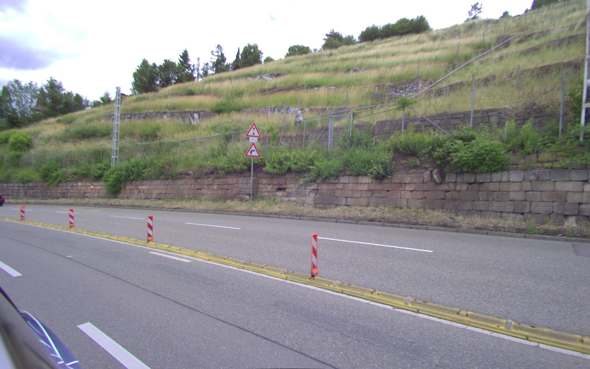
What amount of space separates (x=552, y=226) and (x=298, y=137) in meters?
13.5

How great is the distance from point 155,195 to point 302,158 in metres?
11.0

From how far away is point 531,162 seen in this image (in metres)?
8.58

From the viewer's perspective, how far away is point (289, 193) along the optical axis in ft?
46.4

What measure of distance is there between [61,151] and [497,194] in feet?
119

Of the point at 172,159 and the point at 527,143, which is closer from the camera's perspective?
the point at 527,143

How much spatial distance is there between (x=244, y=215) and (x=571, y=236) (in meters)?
11.3

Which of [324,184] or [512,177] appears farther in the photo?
[324,184]

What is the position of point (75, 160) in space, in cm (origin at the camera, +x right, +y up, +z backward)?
(-1872, 199, -2674)

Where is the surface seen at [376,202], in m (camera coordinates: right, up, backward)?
(3.21, -0.69, -11.45)

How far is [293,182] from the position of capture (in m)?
14.6

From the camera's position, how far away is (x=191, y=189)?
1816 cm

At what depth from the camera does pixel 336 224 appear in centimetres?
1096

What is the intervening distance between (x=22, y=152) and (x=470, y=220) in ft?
139

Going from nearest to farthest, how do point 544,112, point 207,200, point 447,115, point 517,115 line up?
point 544,112, point 517,115, point 447,115, point 207,200

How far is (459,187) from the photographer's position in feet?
31.7

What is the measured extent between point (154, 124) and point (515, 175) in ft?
100

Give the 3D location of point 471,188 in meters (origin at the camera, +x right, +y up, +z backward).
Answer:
(5.59, -0.13, -9.44)

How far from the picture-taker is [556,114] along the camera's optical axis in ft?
32.7

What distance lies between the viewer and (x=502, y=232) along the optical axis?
27.2 feet

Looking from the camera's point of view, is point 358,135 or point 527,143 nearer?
point 527,143

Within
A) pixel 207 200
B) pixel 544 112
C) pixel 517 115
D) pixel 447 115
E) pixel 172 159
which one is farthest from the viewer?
pixel 172 159

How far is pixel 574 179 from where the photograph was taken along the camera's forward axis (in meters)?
7.88
